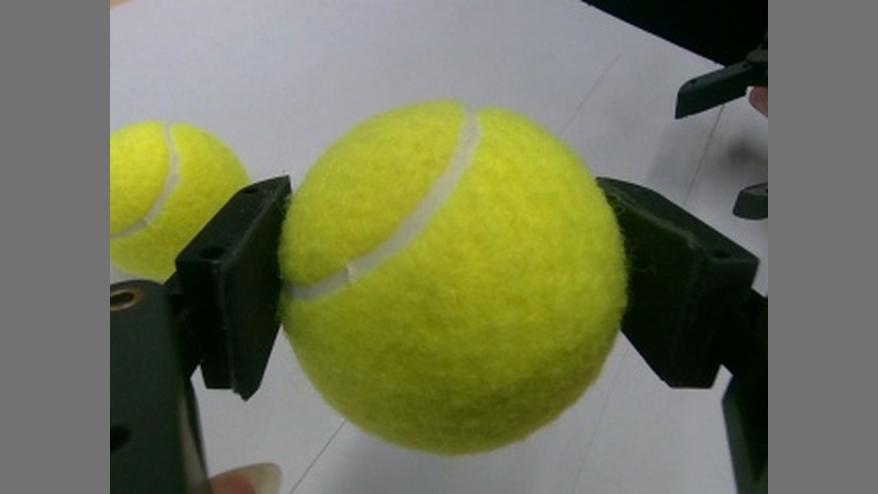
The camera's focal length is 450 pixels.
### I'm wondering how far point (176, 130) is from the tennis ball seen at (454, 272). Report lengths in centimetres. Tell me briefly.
About 15.0 cm, straight-line.

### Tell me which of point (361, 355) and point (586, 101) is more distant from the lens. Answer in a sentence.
That's point (586, 101).

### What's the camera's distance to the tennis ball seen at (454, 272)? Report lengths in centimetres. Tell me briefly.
Estimated at 7.1 cm.

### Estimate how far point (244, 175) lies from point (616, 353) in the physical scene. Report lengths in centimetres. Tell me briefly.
Looks like 19.6 cm.

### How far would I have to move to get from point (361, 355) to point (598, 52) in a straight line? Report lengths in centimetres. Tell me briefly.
Roughly 39.6 cm in a straight line.

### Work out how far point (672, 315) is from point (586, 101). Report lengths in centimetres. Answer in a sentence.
That's roughly 29.6 cm.

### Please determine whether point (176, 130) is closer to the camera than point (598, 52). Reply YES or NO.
YES

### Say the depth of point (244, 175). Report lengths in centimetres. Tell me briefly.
18.6 cm.

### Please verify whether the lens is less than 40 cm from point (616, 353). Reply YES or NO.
YES

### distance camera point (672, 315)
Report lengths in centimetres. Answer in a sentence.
The camera is 8.6 cm from point (672, 315).

